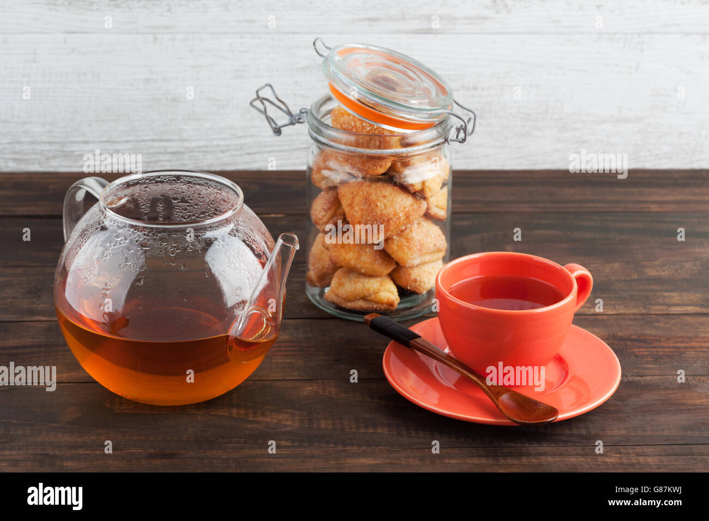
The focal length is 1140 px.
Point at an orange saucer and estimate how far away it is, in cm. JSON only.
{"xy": [468, 403], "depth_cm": 72.3}
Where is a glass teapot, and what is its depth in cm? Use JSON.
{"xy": [169, 285], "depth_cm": 70.4}
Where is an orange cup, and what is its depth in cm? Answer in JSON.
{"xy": [507, 325], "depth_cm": 71.2}
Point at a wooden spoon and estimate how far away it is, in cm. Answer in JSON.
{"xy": [495, 393], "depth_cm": 71.8}
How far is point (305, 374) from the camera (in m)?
0.776
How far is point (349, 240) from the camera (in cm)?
84.1
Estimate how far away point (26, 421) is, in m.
0.722
